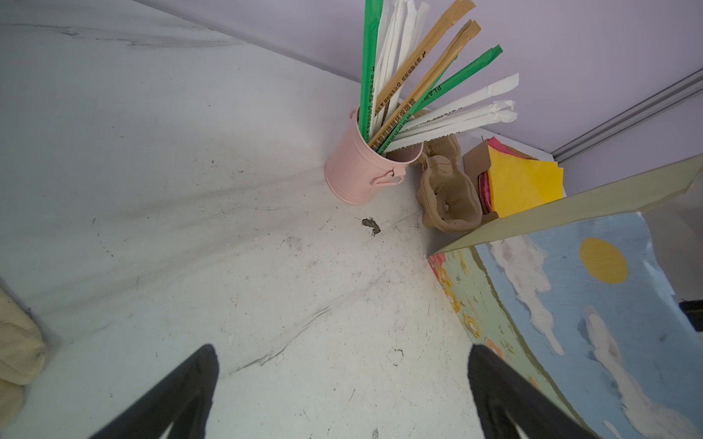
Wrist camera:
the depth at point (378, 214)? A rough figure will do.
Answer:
It's 16 inches away.
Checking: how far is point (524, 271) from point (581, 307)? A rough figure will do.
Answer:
Around 2 inches.
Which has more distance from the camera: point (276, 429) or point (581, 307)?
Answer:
point (276, 429)
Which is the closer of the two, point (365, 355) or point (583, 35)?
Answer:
I'd say point (365, 355).
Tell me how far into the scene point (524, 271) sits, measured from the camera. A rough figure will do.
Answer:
Roughly 10 inches.
